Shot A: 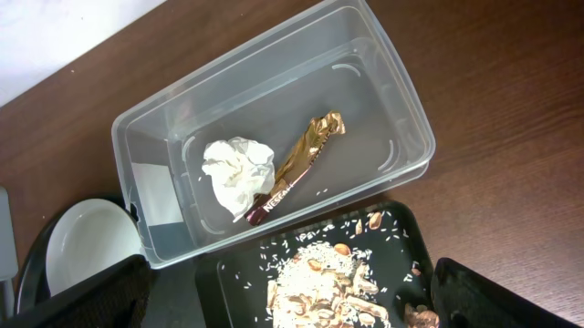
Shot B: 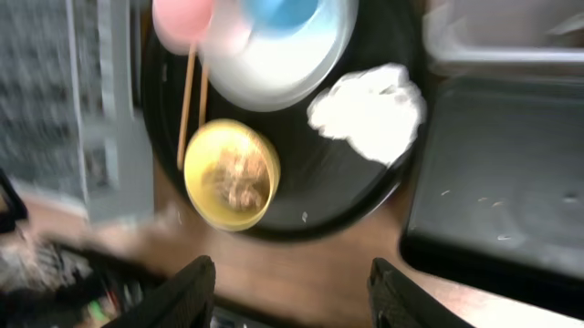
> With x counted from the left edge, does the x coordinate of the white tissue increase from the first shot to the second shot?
yes
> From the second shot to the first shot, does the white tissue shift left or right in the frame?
left
